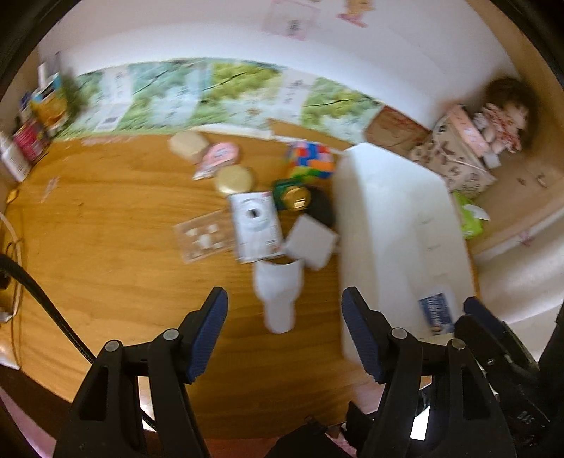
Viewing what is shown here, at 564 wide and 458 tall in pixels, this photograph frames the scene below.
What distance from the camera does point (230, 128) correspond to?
1.129 ft

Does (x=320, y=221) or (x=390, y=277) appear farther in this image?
(x=390, y=277)

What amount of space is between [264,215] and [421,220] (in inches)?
13.54

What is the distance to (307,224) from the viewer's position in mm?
275

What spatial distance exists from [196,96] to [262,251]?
0.346 m

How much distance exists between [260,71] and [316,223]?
0.976 ft

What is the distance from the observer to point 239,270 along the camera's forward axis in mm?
259

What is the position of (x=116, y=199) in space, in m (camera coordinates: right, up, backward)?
(-0.239, 0.051, -0.241)

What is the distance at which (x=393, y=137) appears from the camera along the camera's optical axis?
1.486ft

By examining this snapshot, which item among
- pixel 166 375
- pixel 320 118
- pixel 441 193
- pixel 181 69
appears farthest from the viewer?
pixel 320 118

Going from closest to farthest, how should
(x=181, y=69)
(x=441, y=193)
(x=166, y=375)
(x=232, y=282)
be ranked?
(x=166, y=375) → (x=232, y=282) → (x=181, y=69) → (x=441, y=193)

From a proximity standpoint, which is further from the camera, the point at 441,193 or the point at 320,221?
the point at 441,193

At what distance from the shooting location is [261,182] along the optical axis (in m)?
0.318

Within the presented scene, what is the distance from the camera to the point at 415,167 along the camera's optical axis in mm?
327

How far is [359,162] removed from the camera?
0.330 meters

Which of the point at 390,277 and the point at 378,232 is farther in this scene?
the point at 378,232

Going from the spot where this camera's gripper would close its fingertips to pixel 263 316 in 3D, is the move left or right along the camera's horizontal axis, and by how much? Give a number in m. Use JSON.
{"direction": "left", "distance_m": 0.023}

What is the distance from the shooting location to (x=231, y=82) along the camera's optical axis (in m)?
0.327

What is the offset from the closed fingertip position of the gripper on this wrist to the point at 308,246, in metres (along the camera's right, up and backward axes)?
(0.031, 0.021, -0.132)

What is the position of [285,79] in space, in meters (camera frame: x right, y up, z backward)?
(0.006, 0.292, -0.331)

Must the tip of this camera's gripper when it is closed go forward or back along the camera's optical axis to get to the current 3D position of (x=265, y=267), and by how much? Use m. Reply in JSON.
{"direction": "forward", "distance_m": 0.114}

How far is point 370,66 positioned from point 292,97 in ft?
0.563

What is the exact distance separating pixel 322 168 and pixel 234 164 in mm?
131

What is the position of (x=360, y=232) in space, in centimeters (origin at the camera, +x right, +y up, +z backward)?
(9.4, 0.4, -25.3)

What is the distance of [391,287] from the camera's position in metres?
0.311

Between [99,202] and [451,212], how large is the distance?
603 millimetres

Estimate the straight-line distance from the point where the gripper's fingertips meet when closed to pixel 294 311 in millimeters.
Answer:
142
